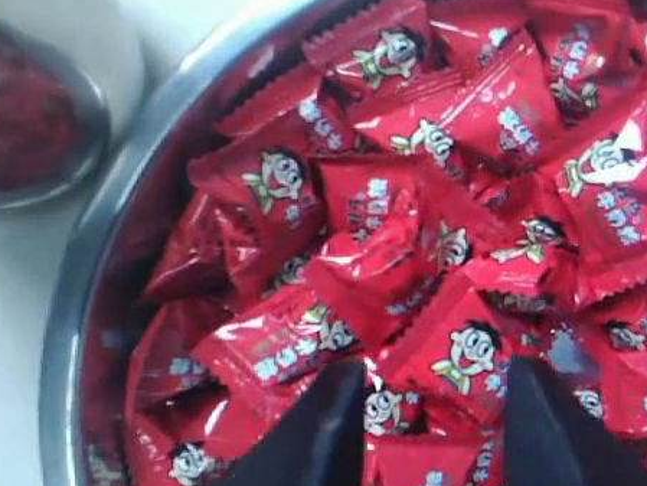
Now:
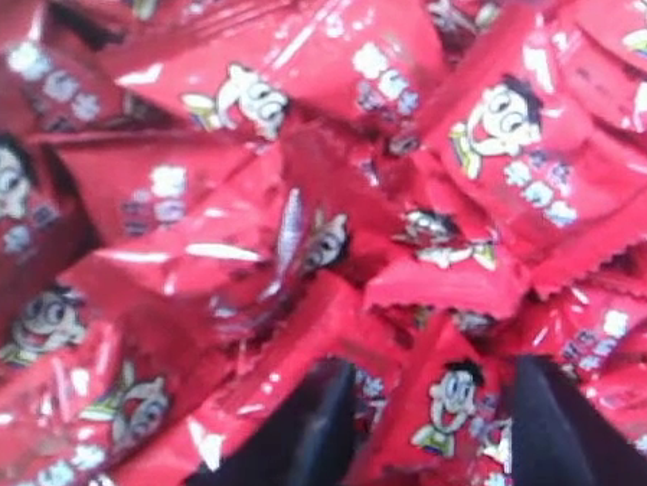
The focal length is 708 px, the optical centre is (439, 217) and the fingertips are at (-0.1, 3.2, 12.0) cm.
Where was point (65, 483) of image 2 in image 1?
[291, 363]
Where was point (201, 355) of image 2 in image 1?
[375, 318]
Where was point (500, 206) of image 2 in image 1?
[587, 222]
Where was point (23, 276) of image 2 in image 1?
[291, 238]
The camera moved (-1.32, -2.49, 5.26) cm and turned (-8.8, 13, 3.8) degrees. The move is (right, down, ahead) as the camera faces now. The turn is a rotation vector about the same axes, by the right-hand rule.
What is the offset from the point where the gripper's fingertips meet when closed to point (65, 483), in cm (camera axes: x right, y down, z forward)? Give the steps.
In image 1: (291, 363)
Lens distortion: small
Without the rotation = (291, 363) rotated by (8.8, -13, -3.8) degrees = (124, 274)
Disparity in y = 274 - 483 = -209 px
Pixels from centre = 274 - 217 = 57 px
Depth = (focal length * move down - pixels from centre * move ahead) / disparity = (708 * (-2.49) - 57 * 5.26) / (-209) = (-1762.92 - 299.82) / (-209) = -2062.74 / (-209) = 9.9 cm
Right of the camera = (x - centre x) * depth / focal length = (65 - 439) * 9.9 / 708 = -5.2 cm
Down from the camera = (y - centre y) * depth / focal length = (483 - 217) * 9.9 / 708 = 3.7 cm
From the fingertips = (right, down, depth) - fingertips = (-5.2, 3.7, 9.9) - (-0.1, 3.2, 12.0) = (-5.1, 0.5, -2.1) cm
Is that point where the fingertips would close? no
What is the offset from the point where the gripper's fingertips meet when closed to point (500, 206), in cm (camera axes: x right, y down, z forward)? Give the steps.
In image 1: (587, 222)
Lens distortion: small
Without the rotation = (587, 222) rotated by (8.8, -13, -3.8) degrees = (421, 109)
Disparity in y = 109 - 206 = -97 px
Pixels from centre = 109 - 217 = -108 px
Depth = (focal length * move down - pixels from centre * move ahead) / disparity = (708 * (-2.49) - (-108) * 5.26) / (-97) = (-1762.92 - (-568.08)) / (-97) = -1194.84 / (-97) = 12.3 cm
Right of the camera = (x - centre x) * depth / focal length = (500 - 439) * 12.3 / 708 = 1.1 cm
Down from the camera = (y - centre y) * depth / focal length = (206 - 217) * 12.3 / 708 = -0.2 cm
From the fingertips = (right, down, depth) - fingertips = (1.1, -0.2, 12.3) - (-0.1, 3.2, 12.0) = (1.2, -3.4, 0.3) cm
Is that point where the fingertips would close? no
